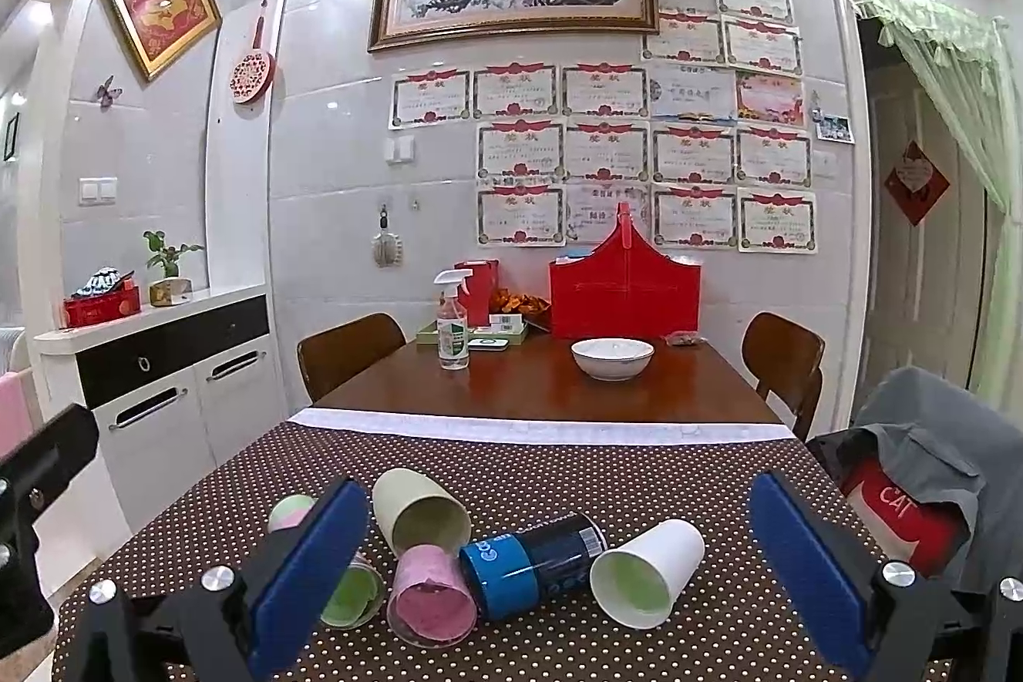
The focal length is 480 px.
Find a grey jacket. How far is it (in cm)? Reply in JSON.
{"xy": [942, 454], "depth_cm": 53.6}
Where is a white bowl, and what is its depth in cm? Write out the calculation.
Pixel: (612, 357)
Endpoints: (574, 359), (651, 359)
Size in pixels = 651 - 574 = 77 px
Physical size ≈ 15.0 cm
Depth = focal length · physical size / size in pixels = 480 · 15.0 / 77 = 93.5 cm
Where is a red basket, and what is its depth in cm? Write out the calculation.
Pixel: (626, 297)
Endpoints: (548, 269), (701, 275)
Size in pixels = √((701 - 548)² + (275 - 269)²) = 153 px
Physical size ≈ 41.6 cm
Depth = focal length · physical size / size in pixels = 480 · 41.6 / 153 = 130.5 cm
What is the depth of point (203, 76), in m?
1.26
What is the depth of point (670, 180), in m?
1.37
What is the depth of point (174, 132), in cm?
119.3
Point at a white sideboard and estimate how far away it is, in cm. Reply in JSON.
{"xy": [171, 377], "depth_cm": 104.5}
